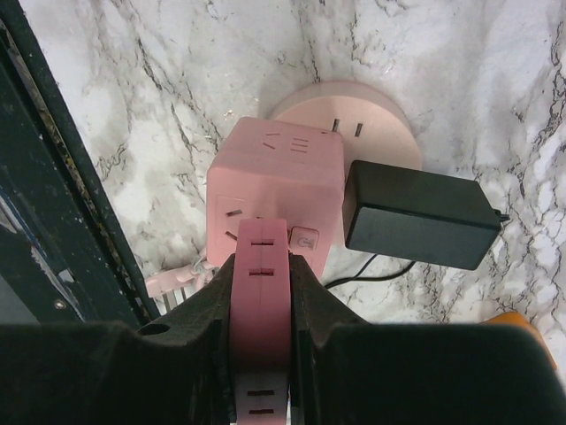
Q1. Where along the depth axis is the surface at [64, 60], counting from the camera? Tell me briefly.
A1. 21.5 centimeters, roughly.

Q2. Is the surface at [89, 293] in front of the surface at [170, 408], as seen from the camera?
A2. No

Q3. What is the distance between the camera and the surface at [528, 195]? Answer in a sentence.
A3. I'd estimate 22.8 centimeters.

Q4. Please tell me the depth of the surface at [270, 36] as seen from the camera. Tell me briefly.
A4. 19.3 centimeters.

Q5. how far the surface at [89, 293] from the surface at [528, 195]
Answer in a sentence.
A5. That's roughly 39.3 centimeters.

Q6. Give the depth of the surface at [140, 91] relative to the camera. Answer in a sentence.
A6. I'd say 22.1 centimeters.

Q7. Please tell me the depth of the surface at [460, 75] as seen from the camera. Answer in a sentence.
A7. I'd estimate 19.2 centimeters.

